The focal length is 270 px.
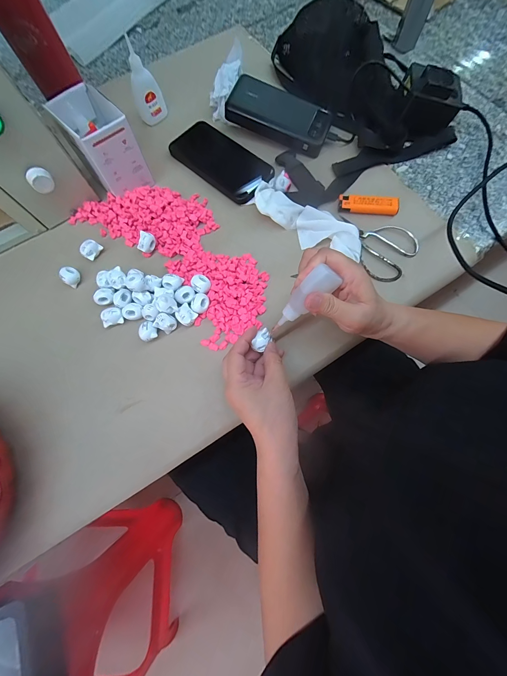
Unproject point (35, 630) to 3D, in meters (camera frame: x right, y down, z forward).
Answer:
(-0.365, 0.490, 0.454)

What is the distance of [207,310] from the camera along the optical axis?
346 millimetres

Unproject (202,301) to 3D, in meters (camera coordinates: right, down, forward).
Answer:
(-0.064, -0.045, 0.339)

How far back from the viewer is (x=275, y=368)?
281 mm

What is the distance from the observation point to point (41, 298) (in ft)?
1.243

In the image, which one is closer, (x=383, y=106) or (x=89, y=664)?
(x=383, y=106)

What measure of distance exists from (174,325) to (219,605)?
3.544ft

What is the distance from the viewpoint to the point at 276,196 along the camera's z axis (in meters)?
0.374

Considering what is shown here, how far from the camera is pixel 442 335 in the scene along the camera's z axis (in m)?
0.309

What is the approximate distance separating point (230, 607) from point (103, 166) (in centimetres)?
127.2

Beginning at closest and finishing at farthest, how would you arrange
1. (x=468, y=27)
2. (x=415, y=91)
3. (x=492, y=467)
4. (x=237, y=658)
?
(x=492, y=467)
(x=415, y=91)
(x=468, y=27)
(x=237, y=658)

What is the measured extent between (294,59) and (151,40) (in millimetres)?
288

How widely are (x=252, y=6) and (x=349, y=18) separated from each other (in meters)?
0.268

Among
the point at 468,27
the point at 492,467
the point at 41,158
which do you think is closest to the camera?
the point at 492,467

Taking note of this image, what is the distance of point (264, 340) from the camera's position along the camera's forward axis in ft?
0.988

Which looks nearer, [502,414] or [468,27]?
[502,414]

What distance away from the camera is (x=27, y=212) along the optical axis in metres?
0.367

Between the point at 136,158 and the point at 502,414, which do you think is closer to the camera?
the point at 502,414

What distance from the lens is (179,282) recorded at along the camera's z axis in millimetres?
351

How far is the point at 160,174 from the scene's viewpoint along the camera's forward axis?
0.452 m

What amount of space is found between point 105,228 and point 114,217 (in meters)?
0.022

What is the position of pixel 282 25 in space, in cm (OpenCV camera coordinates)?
(5.6, -60.6, 52.5)

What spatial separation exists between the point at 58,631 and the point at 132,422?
0.509 metres
